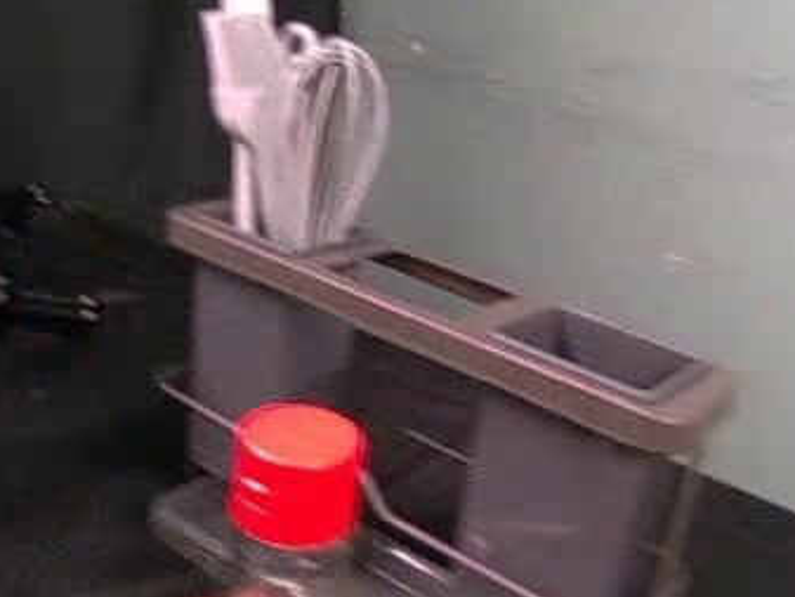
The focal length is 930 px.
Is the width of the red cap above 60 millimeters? No
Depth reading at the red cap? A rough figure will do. 203 millimeters
